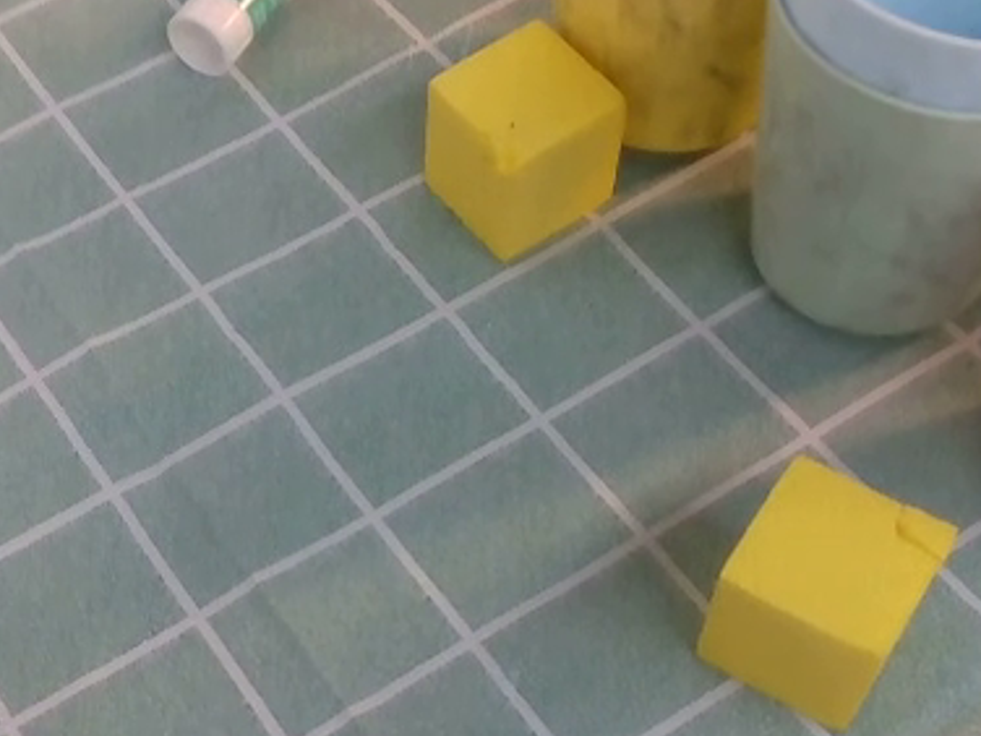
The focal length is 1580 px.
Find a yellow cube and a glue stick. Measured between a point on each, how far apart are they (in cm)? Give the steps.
Yellow cube: at (523, 116), depth ≈ 37.8 cm
Glue stick: at (233, 3), depth ≈ 42.7 cm
Gap in the image plane ≈ 8.5 cm
Depth gap = 42.7 − 37.8 = 4.9 cm
Total distance = √(gap in the image plane² + depth gap²) = √(8.5² + 4.9²) = 9.8 cm
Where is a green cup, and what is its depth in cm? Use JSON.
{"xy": [896, 204], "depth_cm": 33.3}
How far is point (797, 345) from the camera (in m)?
0.384
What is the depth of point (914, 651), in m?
0.343
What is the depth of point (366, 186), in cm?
41.6
